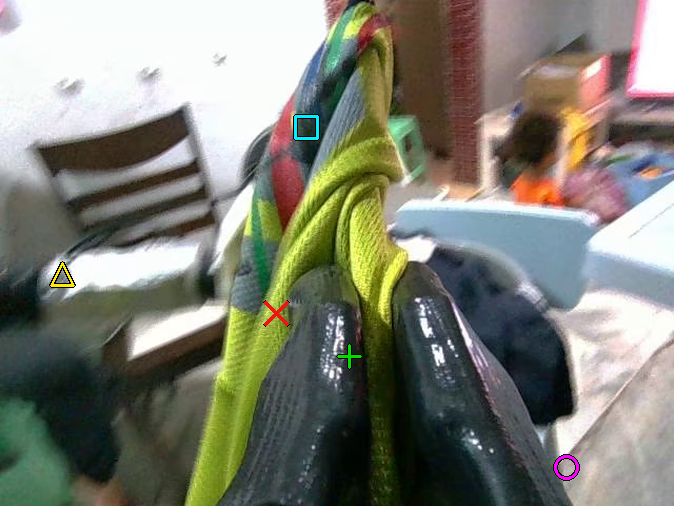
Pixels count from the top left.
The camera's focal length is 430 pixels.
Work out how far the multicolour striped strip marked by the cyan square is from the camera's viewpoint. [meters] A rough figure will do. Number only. 0.11
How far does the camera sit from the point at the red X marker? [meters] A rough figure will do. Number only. 0.10
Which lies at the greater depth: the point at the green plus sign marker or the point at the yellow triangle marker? point at the yellow triangle marker
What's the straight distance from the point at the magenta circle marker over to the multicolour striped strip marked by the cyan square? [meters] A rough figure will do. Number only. 1.12
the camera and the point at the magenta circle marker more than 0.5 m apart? yes
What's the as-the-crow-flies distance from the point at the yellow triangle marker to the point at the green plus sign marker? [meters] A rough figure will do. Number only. 0.36
